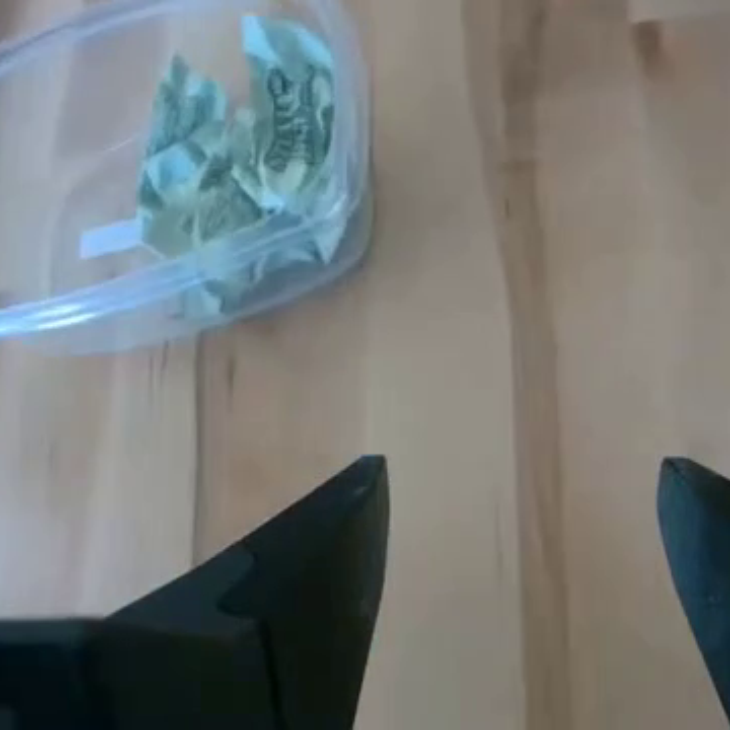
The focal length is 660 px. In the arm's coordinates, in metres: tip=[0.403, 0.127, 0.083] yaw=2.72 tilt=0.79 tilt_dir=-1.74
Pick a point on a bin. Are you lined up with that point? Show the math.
Bin: at (116, 183)
Where the gripper would land if it went straight down: (569, 547)
Offset right in the image ~ -0.155 m
Offset up in the image ~ 0.132 m
Image right, in the arm's axes = (cos(yaw), sin(yaw)) = (cos(2.72), sin(2.72)) = (-0.912, 0.409)
Image up, in the arm's axes = (-sin(yaw), cos(yaw)) = (-0.409, -0.912)
Move = offset right * image right + offset up * image up = -0.155 * (-0.912, 0.409) + 0.132 * (-0.409, -0.912) = (0.087, -0.184) m
Goal = tip + move = (0.403, 0.127) + (0.087, -0.184) = (0.490, -0.057) m
Distance to move = sqrt(0.087**2 + (-0.184)**2) = 0.204 m
Lined up (within 0.02 m)? 0.204 >= 0.02, so no
